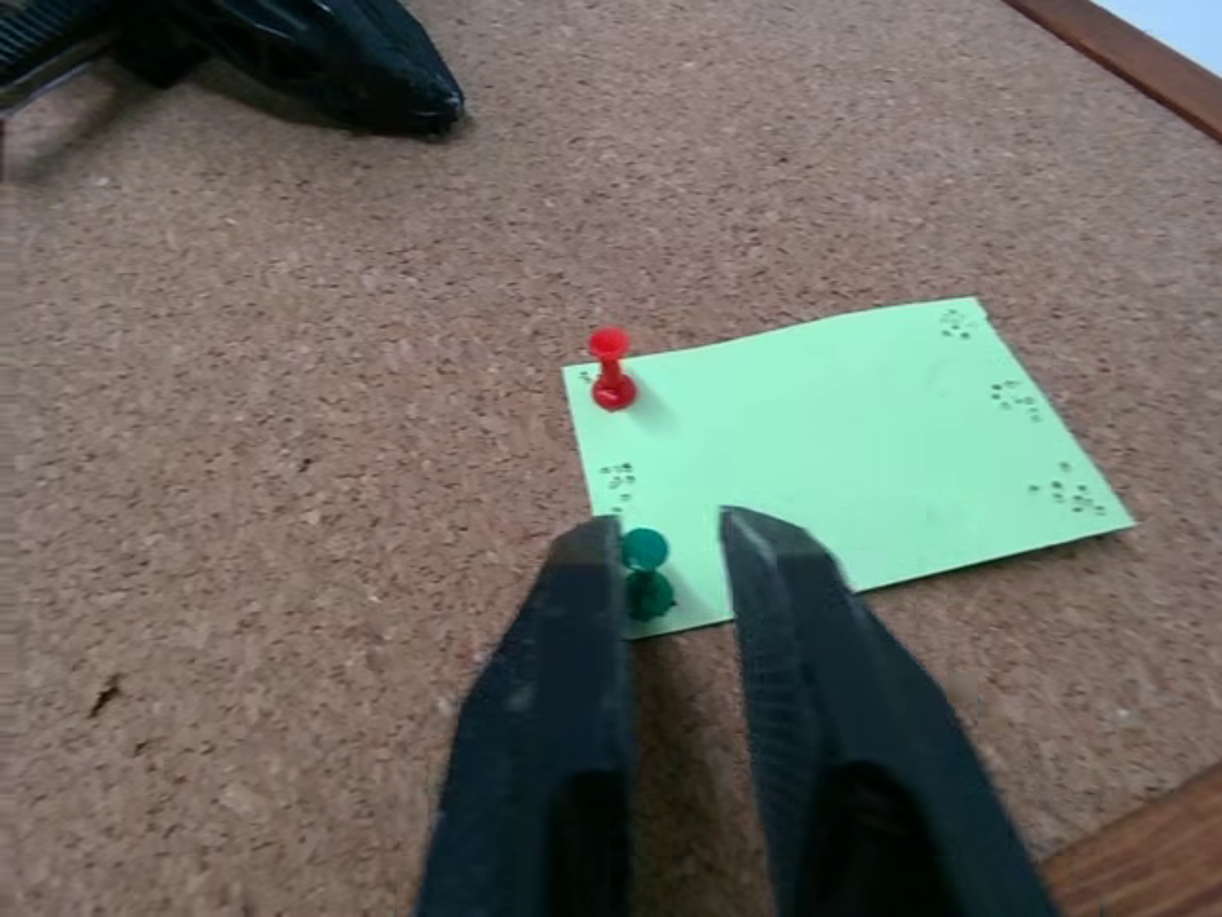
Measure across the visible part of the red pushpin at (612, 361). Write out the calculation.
Physical span ≈ 1.4 cm
Edges: (610, 328), (617, 410)
Span in pixels = √((617 − 610)² + (410 − 328)²) = 82 px
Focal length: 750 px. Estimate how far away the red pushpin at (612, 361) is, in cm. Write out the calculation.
Distance = focal length × physical span ÷ span in pixels = 750 × 1.4 ÷ 82 = 12.8 cm
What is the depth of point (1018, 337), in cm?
13.5
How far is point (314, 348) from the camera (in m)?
0.134
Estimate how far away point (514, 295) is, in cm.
14.1
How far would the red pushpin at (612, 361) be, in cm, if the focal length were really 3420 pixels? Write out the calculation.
Distance = focal length × physical span ÷ span in pixels = 3420 × 1.4 ÷ 82 = 58.4 cm
